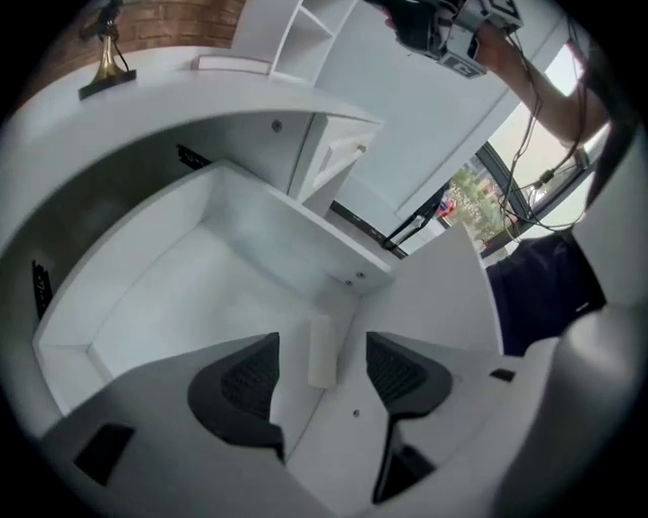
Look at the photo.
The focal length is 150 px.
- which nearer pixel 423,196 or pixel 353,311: pixel 353,311
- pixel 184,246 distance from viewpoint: 17.5 cm
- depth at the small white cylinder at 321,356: 17.8 cm
